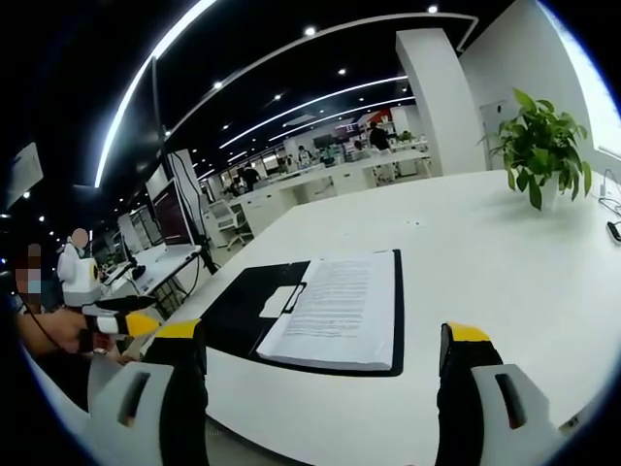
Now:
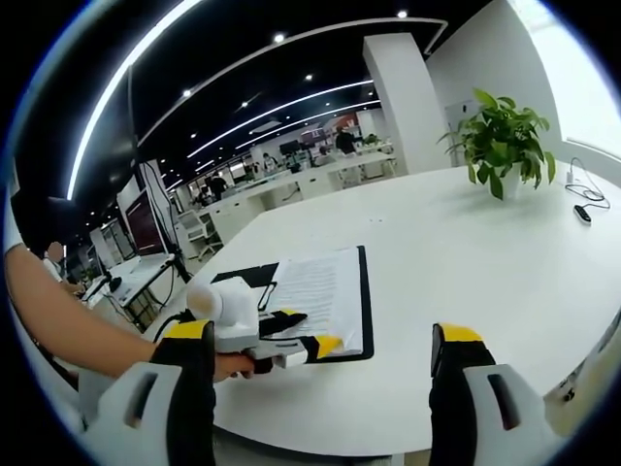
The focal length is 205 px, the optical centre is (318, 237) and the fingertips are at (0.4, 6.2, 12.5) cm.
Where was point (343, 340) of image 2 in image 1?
[372, 352]
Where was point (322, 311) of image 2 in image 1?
[353, 317]
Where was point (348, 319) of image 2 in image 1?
[380, 328]
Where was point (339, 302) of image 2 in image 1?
[370, 308]
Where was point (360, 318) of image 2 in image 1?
[392, 329]
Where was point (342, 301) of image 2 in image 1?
[374, 308]
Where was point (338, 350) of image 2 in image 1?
[366, 363]
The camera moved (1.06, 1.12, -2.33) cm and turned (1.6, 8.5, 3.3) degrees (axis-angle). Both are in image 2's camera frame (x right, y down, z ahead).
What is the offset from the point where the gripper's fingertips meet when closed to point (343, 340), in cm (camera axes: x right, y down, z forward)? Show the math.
Match in image 1: (372, 352)
Lens distortion: too large to triangulate
Depth: about 26.7 cm
Right of the camera: about 3.5 cm
Down from the camera: about 14.9 cm
Offset = (right, down, depth) - fingertips = (3.5, 14.9, 26.7) - (0.4, 6.2, 12.5) = (3.1, 8.7, 14.2) cm
Between the fingers? no
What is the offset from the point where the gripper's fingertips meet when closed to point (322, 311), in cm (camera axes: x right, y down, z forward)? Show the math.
Match in image 1: (353, 317)
Lens distortion: too large to triangulate
Depth: about 33.9 cm
Right of the camera: about 0.7 cm
Down from the camera: about 12.8 cm
Offset = (right, down, depth) - fingertips = (0.7, 12.8, 33.9) - (0.4, 6.2, 12.5) = (0.3, 6.6, 21.4) cm
Between the fingers? no
